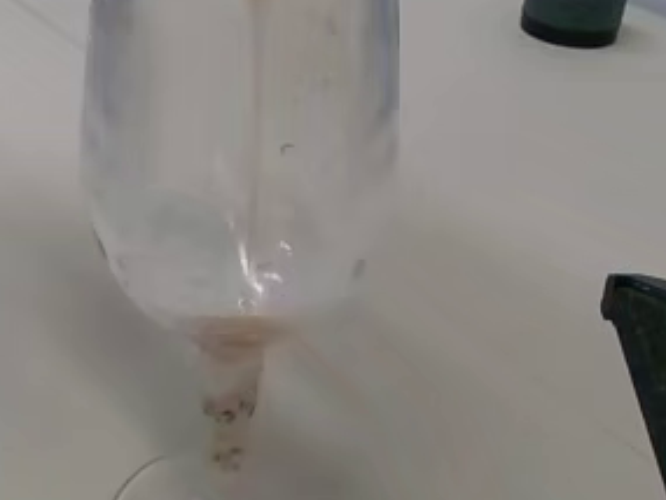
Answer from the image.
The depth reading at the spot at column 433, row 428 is 319 millimetres.
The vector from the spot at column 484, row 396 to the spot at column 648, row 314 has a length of 241 millimetres.
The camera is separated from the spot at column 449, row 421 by 324 millimetres.
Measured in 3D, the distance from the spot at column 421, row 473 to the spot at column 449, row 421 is 27 millimetres.
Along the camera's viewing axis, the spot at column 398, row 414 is 324 millimetres out.
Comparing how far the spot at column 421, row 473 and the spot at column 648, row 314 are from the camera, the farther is the spot at column 421, row 473.
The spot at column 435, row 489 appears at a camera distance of 298 millimetres.
